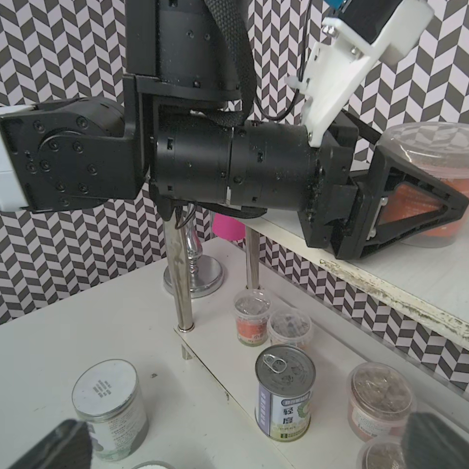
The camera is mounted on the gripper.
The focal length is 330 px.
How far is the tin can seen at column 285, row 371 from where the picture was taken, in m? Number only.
0.404
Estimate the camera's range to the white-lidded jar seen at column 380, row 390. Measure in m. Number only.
0.399
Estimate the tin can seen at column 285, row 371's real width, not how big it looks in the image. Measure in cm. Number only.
6.0
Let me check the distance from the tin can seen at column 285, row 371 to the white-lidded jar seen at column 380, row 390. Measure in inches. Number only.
4.5
